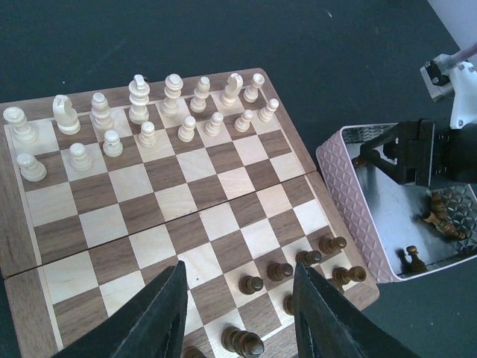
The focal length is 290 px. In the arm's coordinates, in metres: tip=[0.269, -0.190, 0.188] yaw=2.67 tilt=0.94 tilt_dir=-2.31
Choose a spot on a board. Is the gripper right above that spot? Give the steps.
Board: pixel (58, 216)
Going straight down, the gripper lands at: (177, 303)
Gap right in the image: about -0.098 m
Gap up in the image: about 0.059 m
Image right, in the arm's axes = (cos(yaw), sin(yaw)) = (cos(2.67), sin(2.67)) = (-0.891, 0.454)
Image up, in the arm's axes = (-sin(yaw), cos(yaw)) = (-0.454, -0.891)
Move = gap right * image right + gap up * image up = -0.098 * (-0.891, 0.454) + 0.059 * (-0.454, -0.891) = (0.061, -0.097) m
Target = tip + move = (0.269, -0.190) + (0.061, -0.097) = (0.330, -0.287) m
Length of the move = sqrt(0.061^2 + (-0.097)^2) = 0.115 m
Lined up (within 0.02 m)? 0.115 >= 0.02, so no
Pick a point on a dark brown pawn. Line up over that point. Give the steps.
Dark brown pawn: pixel (250, 285)
Going straight down, the gripper lands at: (177, 303)
Gap right in the image: about 0.054 m
Gap up in the image: about 0.014 m
Image right, in the arm's axes = (cos(yaw), sin(yaw)) = (cos(2.67), sin(2.67)) = (-0.891, 0.454)
Image up, in the arm's axes = (-sin(yaw), cos(yaw)) = (-0.454, -0.891)
Move = gap right * image right + gap up * image up = 0.054 * (-0.891, 0.454) + 0.014 * (-0.454, -0.891) = (-0.054, 0.012) m
Target = tip + move = (0.269, -0.190) + (-0.054, 0.012) = (0.215, -0.178) m
Length of the move = sqrt((-0.054)^2 + 0.012^2) = 0.055 m
Lined up before the move (within 0.02 m)? 0.055 >= 0.02, so no
